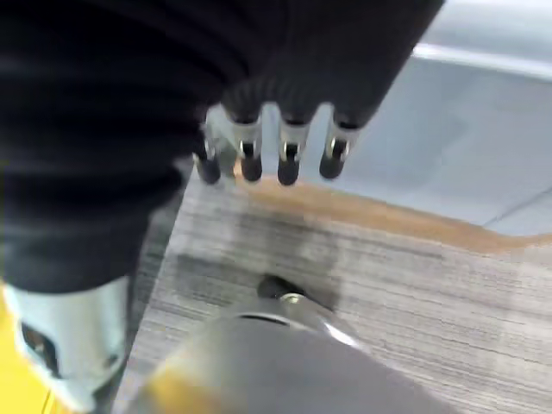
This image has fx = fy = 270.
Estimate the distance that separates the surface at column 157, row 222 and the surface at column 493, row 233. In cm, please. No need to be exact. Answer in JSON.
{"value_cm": 65}
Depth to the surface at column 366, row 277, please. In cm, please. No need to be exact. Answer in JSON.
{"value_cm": 55}
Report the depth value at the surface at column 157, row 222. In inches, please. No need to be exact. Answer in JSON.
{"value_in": 26}
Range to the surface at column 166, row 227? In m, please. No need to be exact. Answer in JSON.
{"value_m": 0.65}
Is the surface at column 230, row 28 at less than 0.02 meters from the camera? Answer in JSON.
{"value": false}
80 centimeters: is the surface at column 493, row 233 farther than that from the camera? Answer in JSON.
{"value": false}
